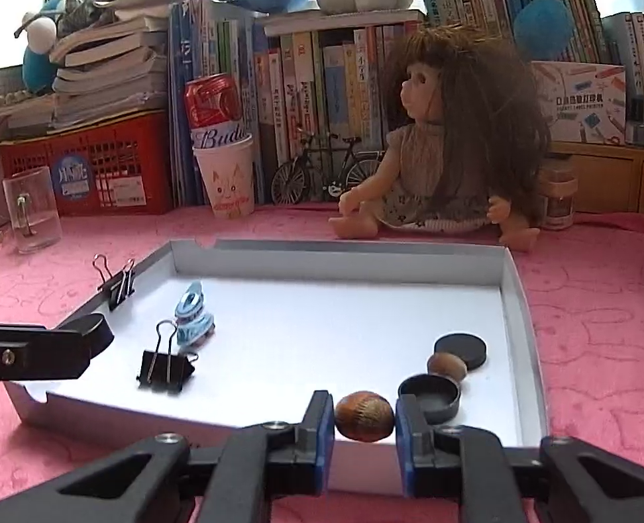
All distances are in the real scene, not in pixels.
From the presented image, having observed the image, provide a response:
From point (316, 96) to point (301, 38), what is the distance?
0.08 m

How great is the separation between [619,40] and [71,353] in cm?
63.0

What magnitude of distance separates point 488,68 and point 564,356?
27.7cm

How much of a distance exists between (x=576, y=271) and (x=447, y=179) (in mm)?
157

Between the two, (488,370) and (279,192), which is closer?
(488,370)

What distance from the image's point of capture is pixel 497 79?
1.369 feet

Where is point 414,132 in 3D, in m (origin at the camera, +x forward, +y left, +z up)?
(0.512, -0.097, 0.139)

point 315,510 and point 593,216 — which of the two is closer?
point 315,510

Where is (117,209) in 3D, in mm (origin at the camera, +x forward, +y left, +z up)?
(715, 316, 82)

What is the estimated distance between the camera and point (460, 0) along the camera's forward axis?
55.3 centimetres

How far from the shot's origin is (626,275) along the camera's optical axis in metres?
0.39

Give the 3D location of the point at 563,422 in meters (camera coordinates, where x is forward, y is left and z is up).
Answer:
(0.232, -0.128, -0.086)

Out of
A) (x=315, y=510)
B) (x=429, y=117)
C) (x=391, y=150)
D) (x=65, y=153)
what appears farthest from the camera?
(x=65, y=153)

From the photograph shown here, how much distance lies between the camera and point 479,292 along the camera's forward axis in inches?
14.61

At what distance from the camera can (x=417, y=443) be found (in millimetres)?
94

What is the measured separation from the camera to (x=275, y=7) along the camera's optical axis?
0.63 meters

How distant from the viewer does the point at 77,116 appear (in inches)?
26.34

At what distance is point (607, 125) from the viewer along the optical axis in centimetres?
49.3

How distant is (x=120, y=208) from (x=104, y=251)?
182mm

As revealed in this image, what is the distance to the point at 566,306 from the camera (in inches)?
13.64

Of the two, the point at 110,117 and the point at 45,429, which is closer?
the point at 45,429

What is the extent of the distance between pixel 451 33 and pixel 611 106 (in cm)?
21.6

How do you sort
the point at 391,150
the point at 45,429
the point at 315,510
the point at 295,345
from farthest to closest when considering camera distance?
the point at 391,150 → the point at 295,345 → the point at 45,429 → the point at 315,510
